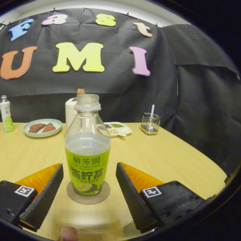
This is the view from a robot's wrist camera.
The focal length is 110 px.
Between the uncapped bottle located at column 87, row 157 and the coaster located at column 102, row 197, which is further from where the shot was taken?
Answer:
the coaster
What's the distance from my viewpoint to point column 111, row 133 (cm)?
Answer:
46.8 centimetres
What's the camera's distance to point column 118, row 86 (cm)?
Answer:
70.0 centimetres
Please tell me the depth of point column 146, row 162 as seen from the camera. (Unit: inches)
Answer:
12.0 inches
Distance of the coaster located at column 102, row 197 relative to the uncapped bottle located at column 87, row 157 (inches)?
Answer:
5.3 inches
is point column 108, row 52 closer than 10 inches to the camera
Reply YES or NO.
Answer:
NO
